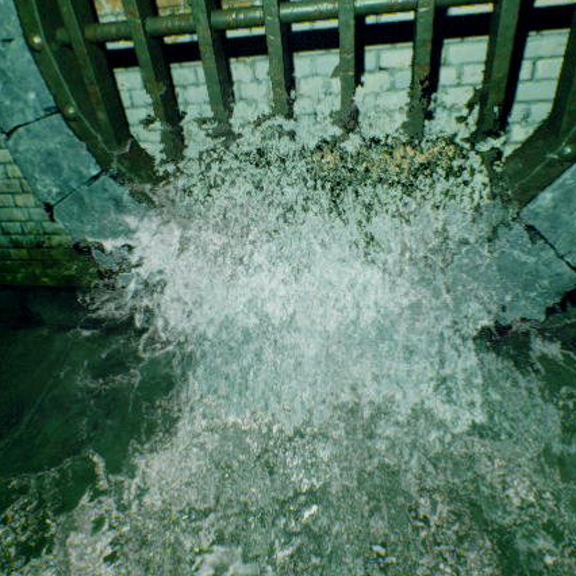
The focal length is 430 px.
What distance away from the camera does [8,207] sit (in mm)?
2733

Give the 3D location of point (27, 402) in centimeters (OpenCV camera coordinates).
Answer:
(-150, 65, 253)

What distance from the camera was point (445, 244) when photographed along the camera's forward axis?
211cm

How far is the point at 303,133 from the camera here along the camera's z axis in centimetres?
222

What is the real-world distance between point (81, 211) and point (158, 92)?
2.67 ft

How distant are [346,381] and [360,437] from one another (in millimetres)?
296

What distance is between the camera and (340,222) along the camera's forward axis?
2387mm

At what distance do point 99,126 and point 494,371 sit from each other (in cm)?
236

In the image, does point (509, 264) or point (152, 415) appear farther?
point (152, 415)

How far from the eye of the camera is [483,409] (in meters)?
2.19

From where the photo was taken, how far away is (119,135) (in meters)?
2.15

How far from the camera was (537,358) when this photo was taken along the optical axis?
2287 millimetres

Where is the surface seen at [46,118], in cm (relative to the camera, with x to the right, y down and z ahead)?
(-124, -87, 213)

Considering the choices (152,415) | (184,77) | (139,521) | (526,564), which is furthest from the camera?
(152,415)

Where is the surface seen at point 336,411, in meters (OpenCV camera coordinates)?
(0.24, 0.62, 2.27)

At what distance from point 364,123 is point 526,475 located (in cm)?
177

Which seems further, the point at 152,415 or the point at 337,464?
the point at 152,415

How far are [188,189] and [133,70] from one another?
2.31 feet

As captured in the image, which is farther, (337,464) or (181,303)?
(181,303)

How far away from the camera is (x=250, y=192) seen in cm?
240

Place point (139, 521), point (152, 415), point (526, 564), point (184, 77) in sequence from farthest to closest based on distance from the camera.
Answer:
point (152, 415), point (184, 77), point (139, 521), point (526, 564)

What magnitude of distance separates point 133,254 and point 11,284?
1255 mm

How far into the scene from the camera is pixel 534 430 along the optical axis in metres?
2.09
